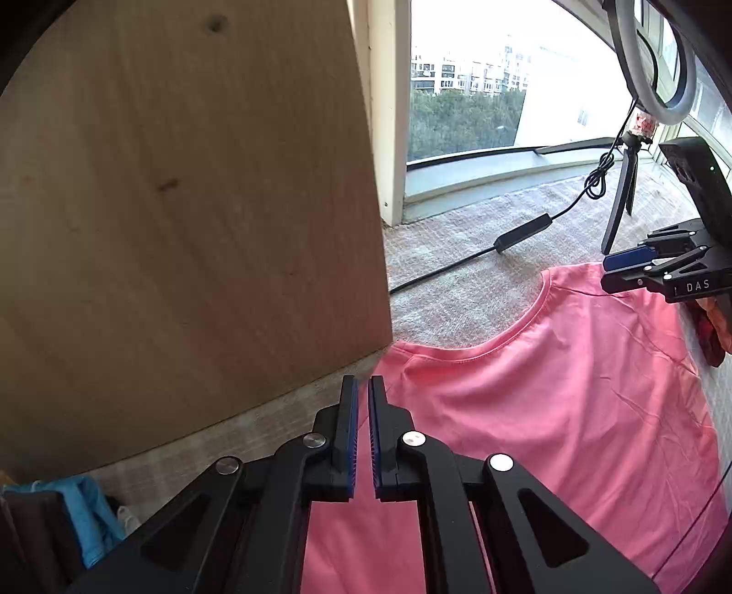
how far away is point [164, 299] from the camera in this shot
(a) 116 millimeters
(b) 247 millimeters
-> (a)
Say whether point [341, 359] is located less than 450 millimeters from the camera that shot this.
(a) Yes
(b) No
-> (a)
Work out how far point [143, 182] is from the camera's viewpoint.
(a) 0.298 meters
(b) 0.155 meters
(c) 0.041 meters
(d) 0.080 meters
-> (d)
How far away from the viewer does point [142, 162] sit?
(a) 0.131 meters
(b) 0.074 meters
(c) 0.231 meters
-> (b)
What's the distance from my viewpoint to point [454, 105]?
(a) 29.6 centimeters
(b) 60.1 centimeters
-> (a)
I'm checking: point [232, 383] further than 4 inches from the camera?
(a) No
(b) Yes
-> (b)
